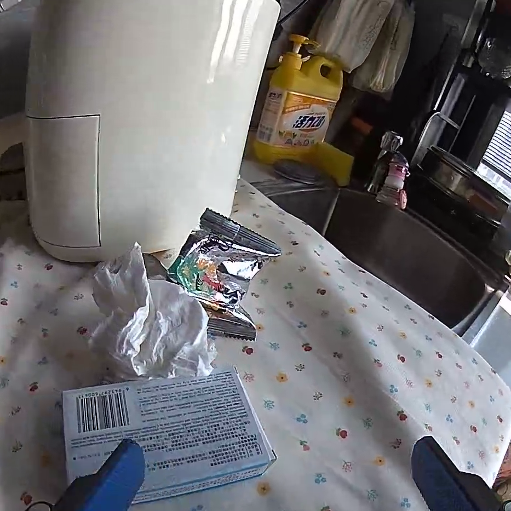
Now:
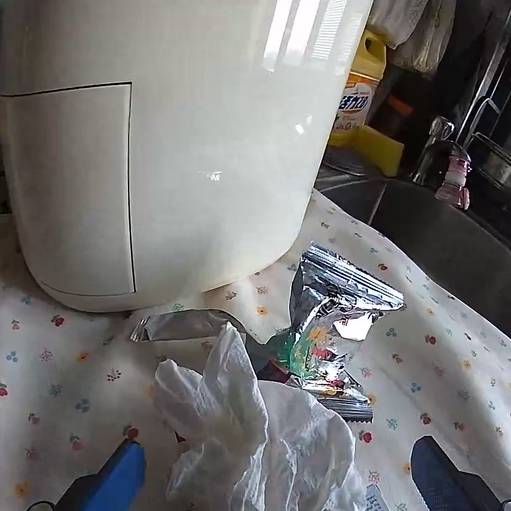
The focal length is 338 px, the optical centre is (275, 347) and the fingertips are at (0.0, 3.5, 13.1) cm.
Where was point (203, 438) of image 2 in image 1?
[114, 308]
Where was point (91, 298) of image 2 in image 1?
[71, 249]
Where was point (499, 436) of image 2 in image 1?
[377, 367]
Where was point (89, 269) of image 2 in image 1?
[70, 229]
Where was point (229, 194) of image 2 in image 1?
[164, 182]
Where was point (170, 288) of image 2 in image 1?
[123, 246]
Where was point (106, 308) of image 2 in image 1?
[80, 257]
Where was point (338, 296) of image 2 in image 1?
[217, 238]
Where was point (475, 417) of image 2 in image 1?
[354, 349]
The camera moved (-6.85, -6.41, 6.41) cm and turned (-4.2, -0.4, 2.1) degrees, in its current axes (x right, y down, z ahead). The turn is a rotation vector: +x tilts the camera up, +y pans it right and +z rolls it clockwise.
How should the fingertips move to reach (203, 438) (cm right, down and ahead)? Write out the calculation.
Match in image 1: (114, 308)
Lens distortion: significant, but it mostly cancels in the depth
With the camera's turn undone = (114, 308) rotated by (4.2, 0.4, -2.1) degrees = (113, 289)
Shift in y = 289 - 438 = -149 px
Pixels from centre = 289 - 347 = -58 px
Depth = (focal length * move down - pixels from centre * move ahead) / shift = (338 * (-6.41) - (-58) * 6.41) / (-149) = (-2166.58 - (-371.78)) / (-149) = -1794.8 / (-149) = 12.0 cm
Right of the camera: about -2.7 cm
Down from the camera: about 3.4 cm
Offset = (right, down, depth) - fingertips = (-2.7, 3.4, 12.0) - (0.0, 3.5, 13.1) = (-2.7, -0.1, -1.1) cm
Would closing now pinch that exact spot? maybe
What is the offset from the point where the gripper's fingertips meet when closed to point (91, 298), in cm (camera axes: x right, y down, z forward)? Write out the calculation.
Match in image 1: (71, 249)
Lens distortion: too large to triangulate
Depth: about 16.4 cm
Right of the camera: about -10.1 cm
Down from the camera: about -2.7 cm
Offset = (right, down, depth) - fingertips = (-10.1, -2.7, 16.4) - (0.0, 3.5, 13.1) = (-10.1, -6.2, 3.3) cm
Would closing now pinch that exact spot? no
